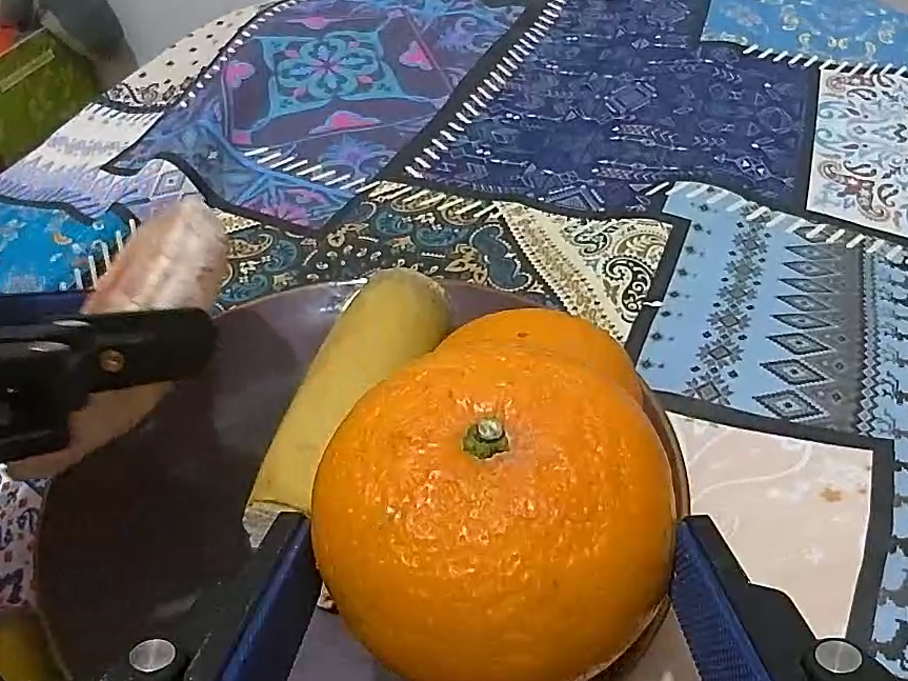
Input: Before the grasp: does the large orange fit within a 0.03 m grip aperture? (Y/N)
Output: N.
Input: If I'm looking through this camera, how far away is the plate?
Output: 0.179 m.
